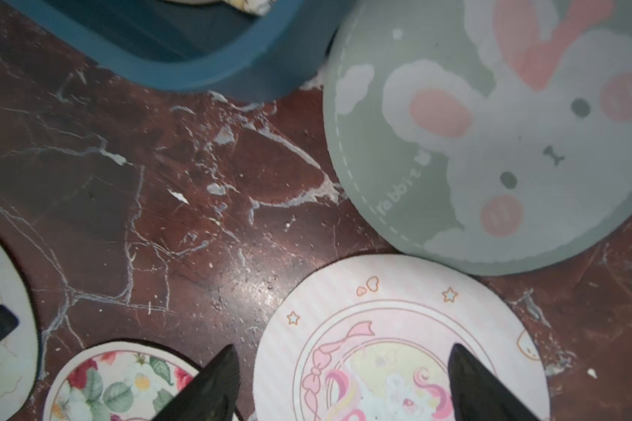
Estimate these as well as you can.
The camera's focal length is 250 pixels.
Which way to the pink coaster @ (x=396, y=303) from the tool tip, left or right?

From what I can see, right.

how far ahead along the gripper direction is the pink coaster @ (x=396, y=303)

51 millimetres forward.

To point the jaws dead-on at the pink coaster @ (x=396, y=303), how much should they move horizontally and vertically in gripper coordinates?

Shift 32 millimetres right and 25 millimetres down.

